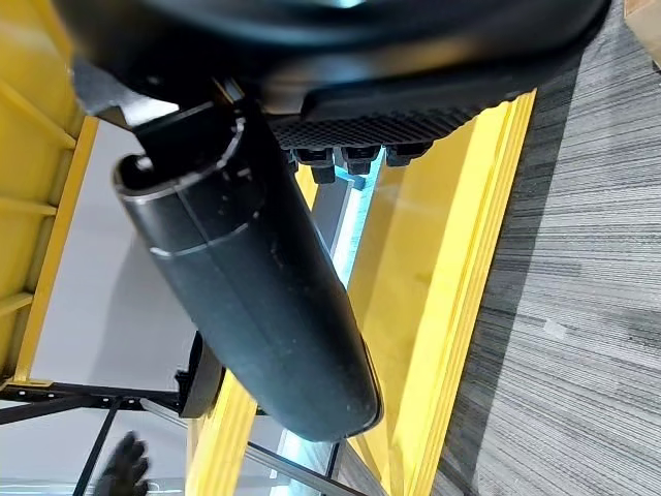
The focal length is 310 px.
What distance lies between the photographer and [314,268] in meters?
0.07

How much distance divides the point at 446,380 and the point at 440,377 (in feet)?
0.05

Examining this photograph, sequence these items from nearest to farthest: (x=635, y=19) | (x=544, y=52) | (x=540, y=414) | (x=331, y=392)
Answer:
(x=544, y=52)
(x=331, y=392)
(x=635, y=19)
(x=540, y=414)

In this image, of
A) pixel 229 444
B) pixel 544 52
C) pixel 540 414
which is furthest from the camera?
pixel 540 414

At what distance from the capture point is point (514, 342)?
2.282 ft

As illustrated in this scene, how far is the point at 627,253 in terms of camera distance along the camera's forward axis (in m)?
0.56

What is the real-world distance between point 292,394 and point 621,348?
0.69 metres

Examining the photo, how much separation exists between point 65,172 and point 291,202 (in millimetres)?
807

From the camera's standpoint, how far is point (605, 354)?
54.8cm

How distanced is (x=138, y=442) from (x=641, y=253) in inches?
34.58

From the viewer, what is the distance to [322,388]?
8.8cm

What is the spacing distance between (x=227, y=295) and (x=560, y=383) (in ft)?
2.44

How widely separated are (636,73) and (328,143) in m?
0.90

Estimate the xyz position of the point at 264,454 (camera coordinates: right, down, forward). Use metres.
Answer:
(-0.128, 0.390, 0.623)

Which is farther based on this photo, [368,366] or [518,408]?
[518,408]

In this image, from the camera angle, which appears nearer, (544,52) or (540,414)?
(544,52)

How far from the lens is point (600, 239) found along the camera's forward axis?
60.7 cm

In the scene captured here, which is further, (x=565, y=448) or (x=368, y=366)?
(x=565, y=448)

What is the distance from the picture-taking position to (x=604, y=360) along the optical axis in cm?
54.7

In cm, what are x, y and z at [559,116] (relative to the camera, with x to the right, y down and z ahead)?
(55.7, -34.4, 75.5)

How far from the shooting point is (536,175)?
0.77 metres

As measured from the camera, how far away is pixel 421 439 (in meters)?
0.58

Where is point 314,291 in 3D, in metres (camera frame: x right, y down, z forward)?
(-0.004, 0.008, 0.074)
